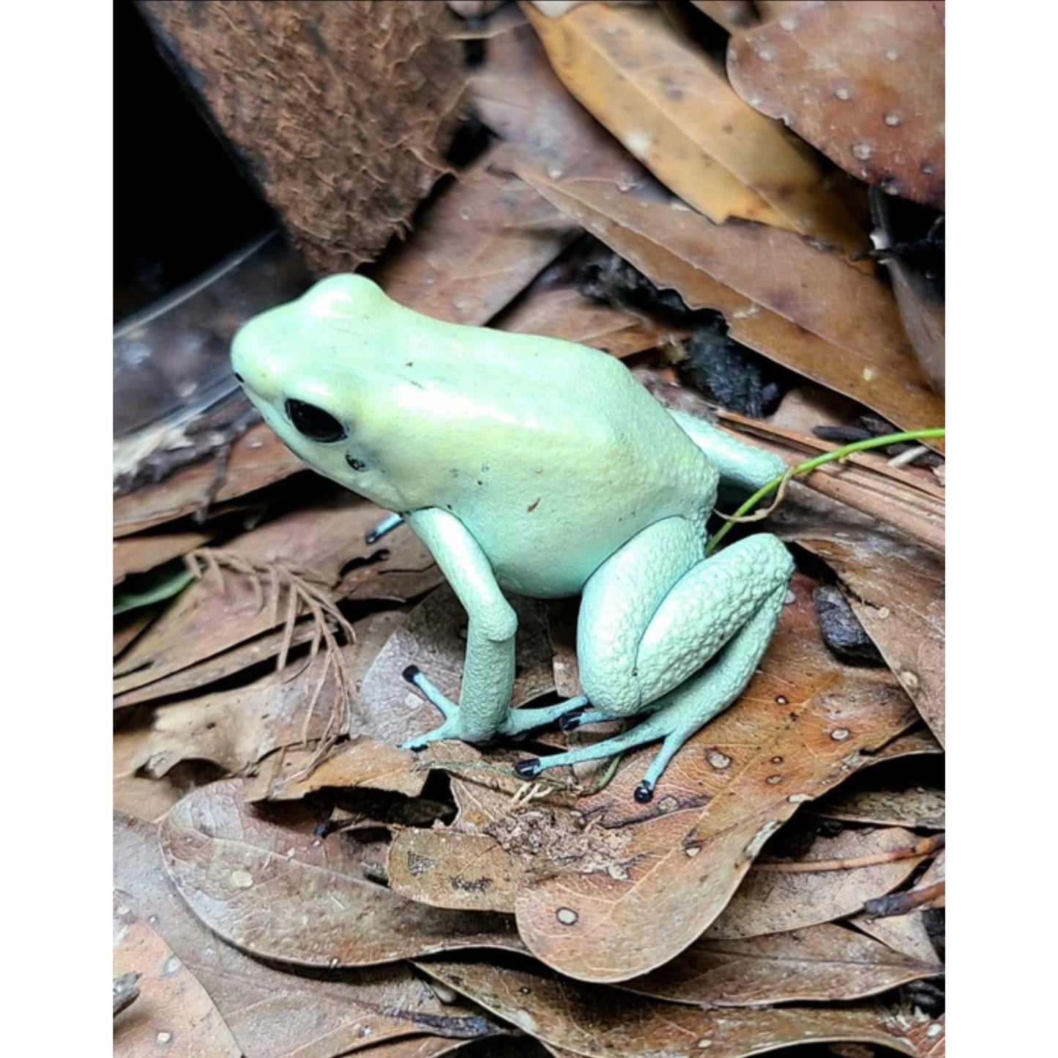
Input: So which is further, the decaying leaf fragment near (766,293) or the mint green frog?
Output: I'd go with the decaying leaf fragment.
Input: depth from camera for the curled dead leaf near (299,888)
Output: It's 12.5 cm away.
Input: What's the depth to pixel (615,883)?
Output: Its depth is about 11.7 cm.
